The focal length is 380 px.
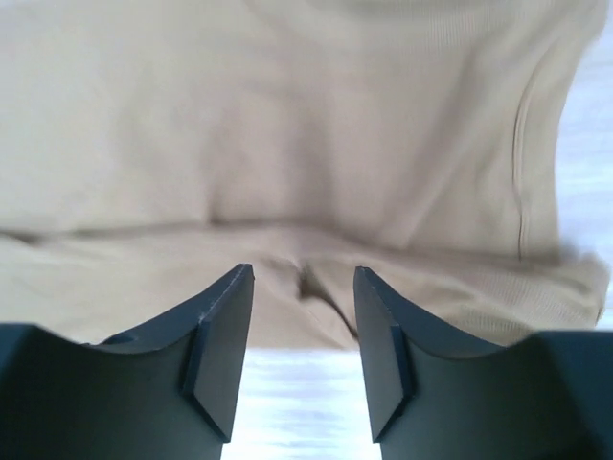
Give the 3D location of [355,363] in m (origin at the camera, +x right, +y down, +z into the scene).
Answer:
(0.035, 0.097, 0.271)

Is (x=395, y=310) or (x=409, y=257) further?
(x=409, y=257)

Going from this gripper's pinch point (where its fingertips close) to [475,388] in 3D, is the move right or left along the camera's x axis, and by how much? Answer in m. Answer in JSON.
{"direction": "right", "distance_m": 0.025}

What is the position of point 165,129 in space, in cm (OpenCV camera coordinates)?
(-9.7, -6.8, 25.4)

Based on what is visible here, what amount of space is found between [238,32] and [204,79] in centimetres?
3.6

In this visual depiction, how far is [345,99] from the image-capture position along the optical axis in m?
0.231

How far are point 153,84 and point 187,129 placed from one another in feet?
0.120

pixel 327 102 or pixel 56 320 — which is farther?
pixel 56 320

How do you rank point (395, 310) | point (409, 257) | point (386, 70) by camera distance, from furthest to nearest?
point (409, 257) → point (386, 70) → point (395, 310)

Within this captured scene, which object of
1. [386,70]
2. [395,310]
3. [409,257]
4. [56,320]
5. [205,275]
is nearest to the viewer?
[395,310]

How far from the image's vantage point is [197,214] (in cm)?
26.4

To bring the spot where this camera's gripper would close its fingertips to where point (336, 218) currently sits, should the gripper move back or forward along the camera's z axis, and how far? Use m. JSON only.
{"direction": "forward", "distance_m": 0.100}

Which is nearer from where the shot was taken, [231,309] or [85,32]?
[231,309]

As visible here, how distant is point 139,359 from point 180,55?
0.778 feet

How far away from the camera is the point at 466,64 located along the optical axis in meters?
0.216

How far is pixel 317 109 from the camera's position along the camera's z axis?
0.771ft

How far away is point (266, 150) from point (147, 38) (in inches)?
4.19

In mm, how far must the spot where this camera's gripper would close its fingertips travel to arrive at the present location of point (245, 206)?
119

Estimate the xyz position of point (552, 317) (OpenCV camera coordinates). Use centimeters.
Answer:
(15.8, 5.7, 24.0)

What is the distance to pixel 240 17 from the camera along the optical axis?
0.753 ft

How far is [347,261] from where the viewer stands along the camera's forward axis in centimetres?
25.4

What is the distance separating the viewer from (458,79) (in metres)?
0.218

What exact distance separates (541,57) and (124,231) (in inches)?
11.51

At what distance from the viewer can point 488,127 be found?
222 mm

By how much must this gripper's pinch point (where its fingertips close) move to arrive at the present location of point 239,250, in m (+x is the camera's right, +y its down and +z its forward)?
(-0.045, -0.003, 0.116)

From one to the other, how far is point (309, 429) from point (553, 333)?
29.5 centimetres

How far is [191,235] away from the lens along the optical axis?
0.880 feet
